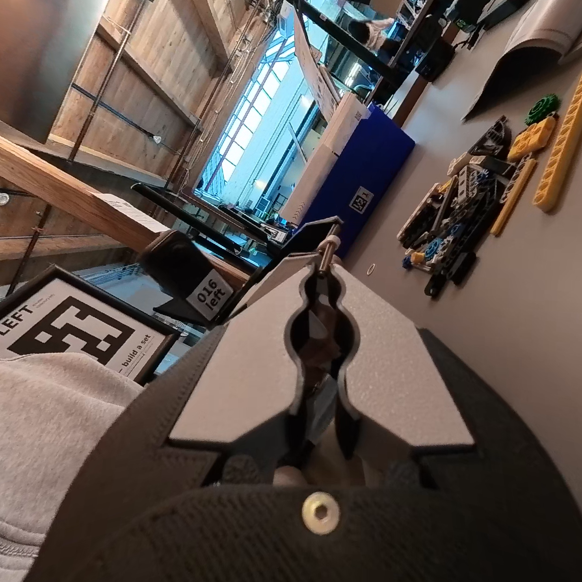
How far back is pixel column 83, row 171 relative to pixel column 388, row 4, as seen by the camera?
roughly 1.85 metres
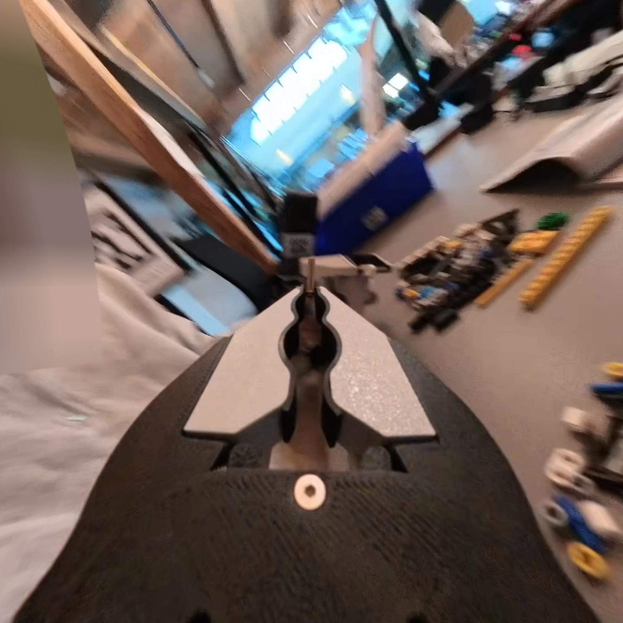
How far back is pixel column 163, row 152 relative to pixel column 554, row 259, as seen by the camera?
roughly 1.52 metres
